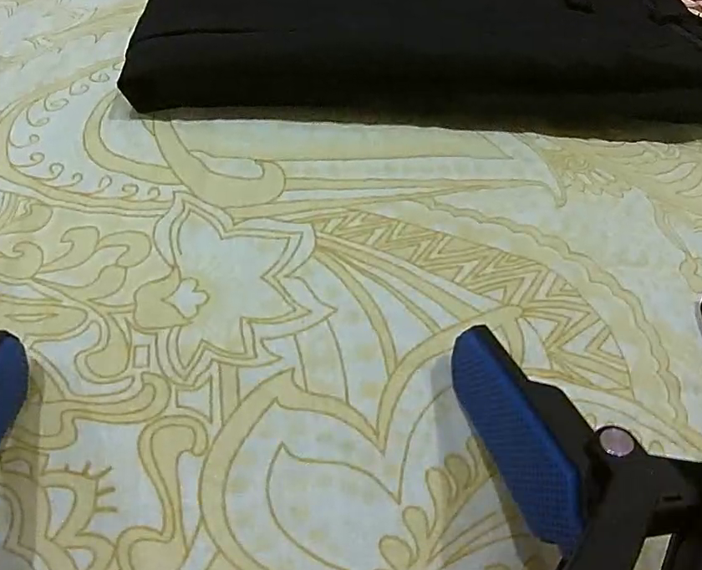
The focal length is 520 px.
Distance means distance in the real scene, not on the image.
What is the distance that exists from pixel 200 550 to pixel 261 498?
1.7cm

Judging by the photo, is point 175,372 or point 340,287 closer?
point 175,372

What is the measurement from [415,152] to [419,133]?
0.038 feet

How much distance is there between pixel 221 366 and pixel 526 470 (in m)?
0.070

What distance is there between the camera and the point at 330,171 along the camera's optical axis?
0.161 m

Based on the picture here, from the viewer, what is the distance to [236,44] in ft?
0.531

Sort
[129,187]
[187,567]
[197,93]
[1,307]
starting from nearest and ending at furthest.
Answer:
[187,567] < [1,307] < [129,187] < [197,93]

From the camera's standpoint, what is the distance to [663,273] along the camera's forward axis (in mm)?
154

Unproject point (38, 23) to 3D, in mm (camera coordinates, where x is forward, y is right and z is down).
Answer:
(206, -161, -134)

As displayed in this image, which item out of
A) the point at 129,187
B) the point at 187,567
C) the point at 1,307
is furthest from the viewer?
the point at 129,187

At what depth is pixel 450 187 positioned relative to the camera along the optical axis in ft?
0.536

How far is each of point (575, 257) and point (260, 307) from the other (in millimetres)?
97

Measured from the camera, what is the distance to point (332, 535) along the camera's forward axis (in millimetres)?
96

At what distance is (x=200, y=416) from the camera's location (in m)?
0.107

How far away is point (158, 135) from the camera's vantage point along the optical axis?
0.161 meters

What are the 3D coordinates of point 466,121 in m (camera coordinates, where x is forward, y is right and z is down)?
(0.188, 0.046, -0.061)

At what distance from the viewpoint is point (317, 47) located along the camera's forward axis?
0.164m

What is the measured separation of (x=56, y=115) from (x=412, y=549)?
182 millimetres

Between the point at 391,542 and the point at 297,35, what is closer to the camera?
the point at 391,542

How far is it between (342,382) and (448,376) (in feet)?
0.085

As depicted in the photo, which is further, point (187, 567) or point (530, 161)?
point (530, 161)

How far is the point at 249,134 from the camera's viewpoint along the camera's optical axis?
0.547 ft

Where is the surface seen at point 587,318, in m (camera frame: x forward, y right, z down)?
(0.138, 0.069, 0.012)
